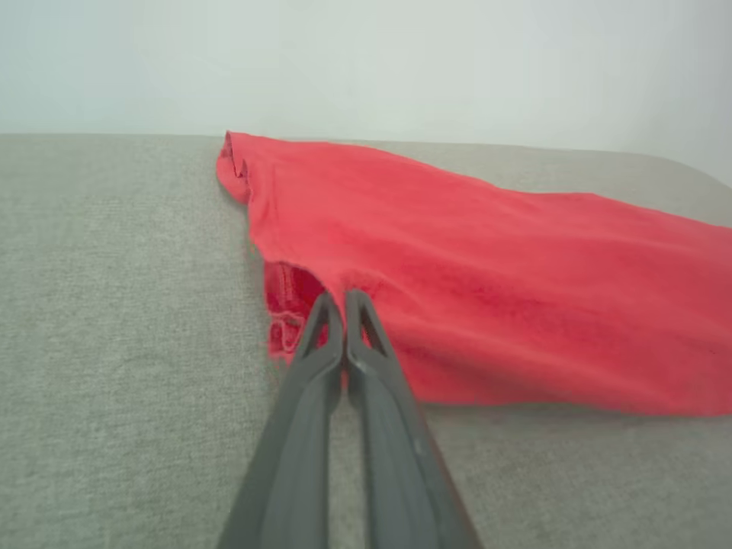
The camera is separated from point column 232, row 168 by 262 mm.
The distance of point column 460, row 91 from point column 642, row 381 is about 521 mm.
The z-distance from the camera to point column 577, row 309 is 175 mm.
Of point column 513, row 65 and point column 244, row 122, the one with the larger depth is point column 513, row 65.
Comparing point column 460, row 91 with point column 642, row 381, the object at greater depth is point column 460, row 91.
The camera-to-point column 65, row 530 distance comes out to 98 mm.
